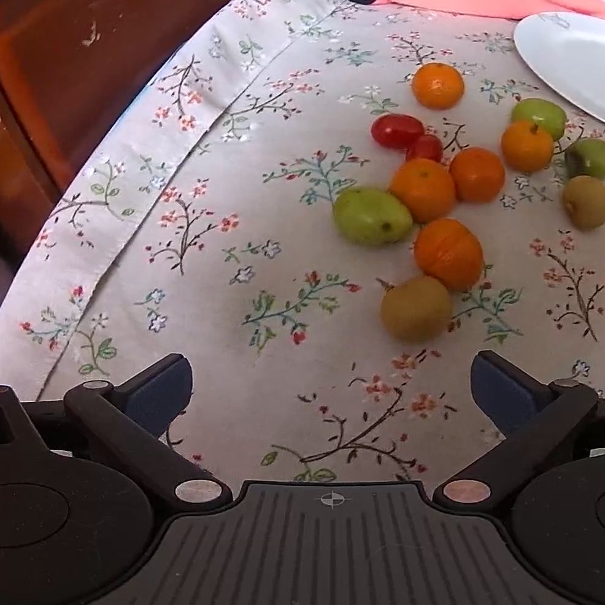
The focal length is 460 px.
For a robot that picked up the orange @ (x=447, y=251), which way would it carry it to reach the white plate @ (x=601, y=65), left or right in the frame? right
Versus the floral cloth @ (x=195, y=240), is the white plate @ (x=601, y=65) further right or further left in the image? right
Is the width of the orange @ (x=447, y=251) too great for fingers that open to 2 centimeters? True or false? true
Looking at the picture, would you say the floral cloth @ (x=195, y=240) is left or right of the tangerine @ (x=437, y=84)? left
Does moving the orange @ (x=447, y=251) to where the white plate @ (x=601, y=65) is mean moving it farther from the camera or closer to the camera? farther
